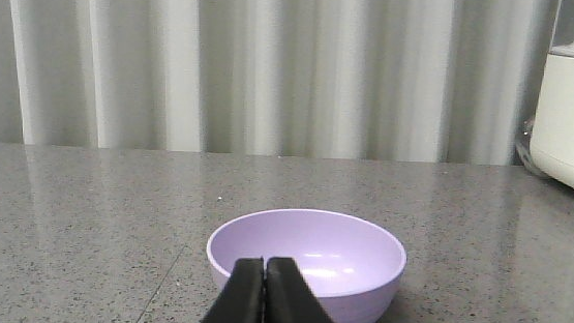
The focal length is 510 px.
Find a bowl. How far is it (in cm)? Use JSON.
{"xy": [351, 261], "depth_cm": 38.6}
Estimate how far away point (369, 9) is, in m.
0.722
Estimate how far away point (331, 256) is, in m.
0.394
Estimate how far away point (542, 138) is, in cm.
64.9
